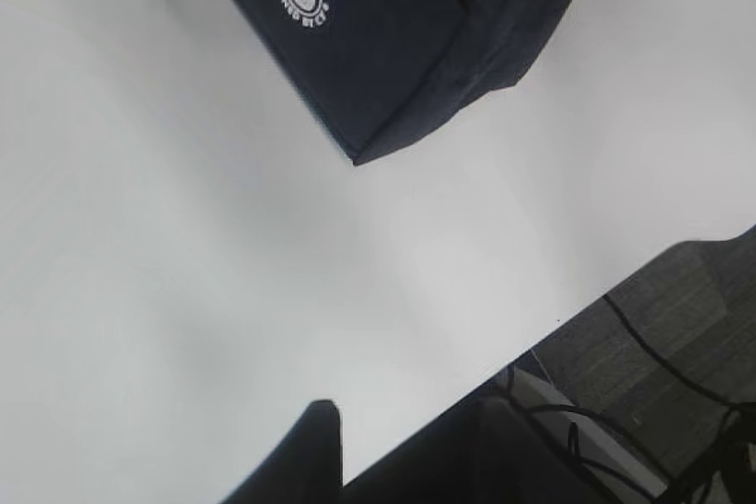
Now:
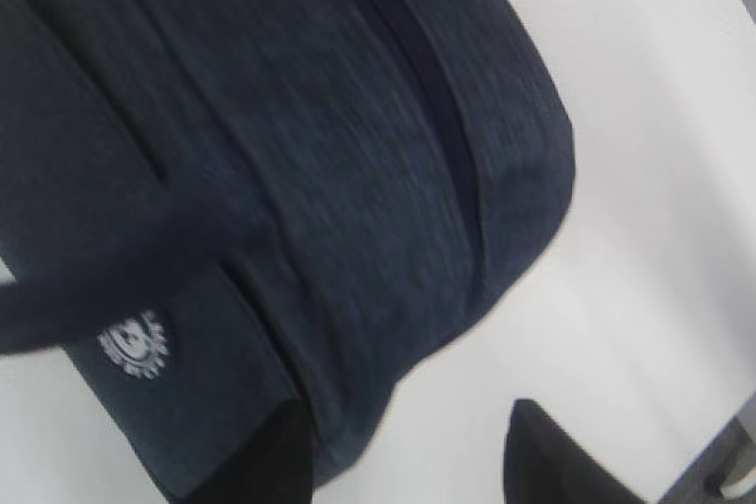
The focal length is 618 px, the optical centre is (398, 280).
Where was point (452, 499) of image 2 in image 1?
[552, 230]
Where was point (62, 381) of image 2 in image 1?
[254, 121]
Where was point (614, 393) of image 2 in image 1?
[703, 150]
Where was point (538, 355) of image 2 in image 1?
[635, 114]
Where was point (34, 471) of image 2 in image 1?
[244, 187]
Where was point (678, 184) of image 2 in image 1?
out of view
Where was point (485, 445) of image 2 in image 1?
[582, 189]
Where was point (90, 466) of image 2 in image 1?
[280, 186]
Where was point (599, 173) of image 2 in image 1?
out of view
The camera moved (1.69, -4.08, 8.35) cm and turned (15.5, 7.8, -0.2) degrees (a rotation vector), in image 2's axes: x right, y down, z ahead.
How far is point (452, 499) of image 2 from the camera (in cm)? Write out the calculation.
Same point in image 1: (552, 230)
Lens distortion: small
Corrected for the turn = (552, 230) rotated by (-15.5, -7.8, 0.2) degrees = (466, 399)
Disparity in y = 399 − 499 = -100 px
Pixels from centre = 399 − 280 = 119 px
Depth = (focal length × move down − pixels from centre × move ahead) ÷ disparity = (618 × (-4.08) − 119 × 8.35) ÷ (-100) = (-2521.44 − 993.65) ÷ (-100) = -3515.09 ÷ (-100) = 35.2 cm
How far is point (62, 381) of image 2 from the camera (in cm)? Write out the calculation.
Same point in image 1: (254, 121)
Lens distortion: small
Corrected for the turn = (254, 121) rotated by (-15.5, -7.8, 0.2) degrees = (168, 288)
Disparity in x = 168 − 62 = 106 px
Pixels from centre = 168 − 398 = -230 px
Depth = (focal length × move right − pixels from centre × move ahead) ÷ disparity = (618 × 1.69 − (-230) × 8.35) ÷ 106 = (1044.42 − (-1920.5)) ÷ 106 = 2964.92 ÷ 106 = 28.0 cm
